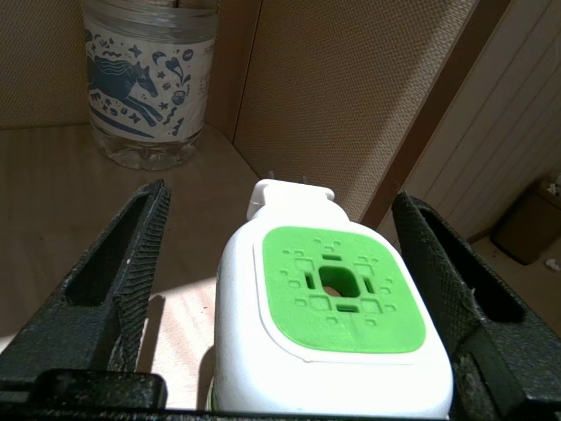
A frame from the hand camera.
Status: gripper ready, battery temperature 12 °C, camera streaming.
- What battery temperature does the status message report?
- 12 °C
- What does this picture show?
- A white plastic object with a green top sits between two black gripper fingers, with a clear labelled container on the wooden surface behind it.
- farther from camera: the spot at pixel (413, 79) or the spot at pixel (227, 212)?
- the spot at pixel (227, 212)
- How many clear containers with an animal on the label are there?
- Just one.
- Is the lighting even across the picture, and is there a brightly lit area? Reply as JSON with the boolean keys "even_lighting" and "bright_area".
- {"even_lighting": false, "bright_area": true}
